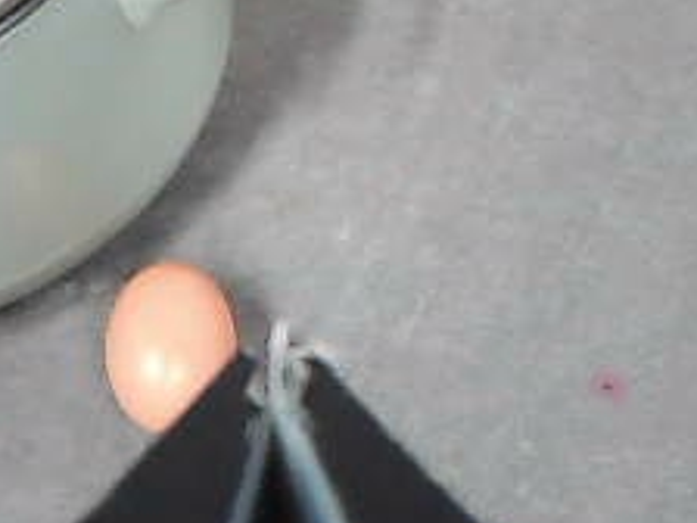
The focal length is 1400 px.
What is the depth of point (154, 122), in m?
0.475
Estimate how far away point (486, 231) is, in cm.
49.3
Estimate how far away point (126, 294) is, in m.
0.463
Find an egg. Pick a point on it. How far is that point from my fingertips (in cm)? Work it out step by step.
Where the fingertips would meet: pixel (288, 381), depth ≈ 13.4 cm
Egg: pixel (172, 331), depth ≈ 44.4 cm
Ahead = object depth - fingertip depth = 44.4 - 13.4 = 31.0 cm
Right of the fingertips ≈ -3.7 cm
Down from the fingertips ≈ 4.4 cm
Distance = √(ahead² + right² + down²) = √(31.0² + (-3.7)² + 4.4²) = 31.5 cm
